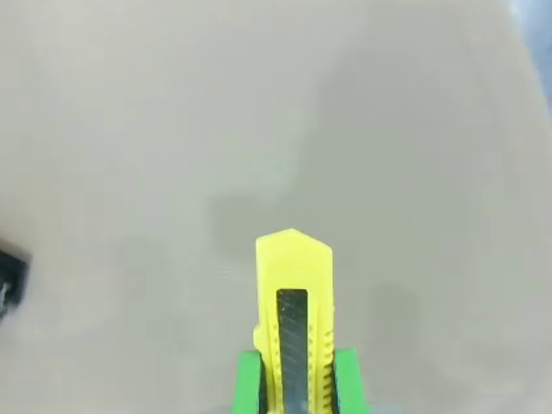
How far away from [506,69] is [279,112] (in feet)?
0.357

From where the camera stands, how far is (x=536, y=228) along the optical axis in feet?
0.730

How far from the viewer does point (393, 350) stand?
9.56 inches

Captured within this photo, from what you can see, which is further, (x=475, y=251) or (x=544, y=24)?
(x=544, y=24)

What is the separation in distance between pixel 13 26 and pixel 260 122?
0.129m

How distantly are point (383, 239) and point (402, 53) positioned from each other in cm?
8.8

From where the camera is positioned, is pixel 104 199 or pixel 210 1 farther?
pixel 104 199

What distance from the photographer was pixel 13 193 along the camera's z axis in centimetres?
21.6

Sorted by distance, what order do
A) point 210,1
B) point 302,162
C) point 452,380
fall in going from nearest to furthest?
point 210,1, point 302,162, point 452,380

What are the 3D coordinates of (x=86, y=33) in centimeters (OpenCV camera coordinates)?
(-8.5, -7.9, 19.4)

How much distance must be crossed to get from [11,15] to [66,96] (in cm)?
5.2

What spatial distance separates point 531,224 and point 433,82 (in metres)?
0.092

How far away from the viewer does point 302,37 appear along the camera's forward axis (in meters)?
0.195

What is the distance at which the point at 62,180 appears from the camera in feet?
0.703

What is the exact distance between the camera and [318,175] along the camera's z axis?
0.214 m

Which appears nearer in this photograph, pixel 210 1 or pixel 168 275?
pixel 210 1

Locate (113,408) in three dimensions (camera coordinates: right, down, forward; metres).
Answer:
(-0.098, 0.118, 0.255)

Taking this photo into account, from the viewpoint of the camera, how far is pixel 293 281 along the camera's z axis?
0.417 feet

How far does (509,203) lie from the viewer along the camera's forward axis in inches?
8.59

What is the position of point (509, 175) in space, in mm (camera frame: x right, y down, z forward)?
(114, -17, 214)

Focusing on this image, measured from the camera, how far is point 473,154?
211 millimetres

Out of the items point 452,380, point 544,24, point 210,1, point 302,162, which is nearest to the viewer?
point 210,1

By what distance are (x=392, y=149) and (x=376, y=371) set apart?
0.122 m
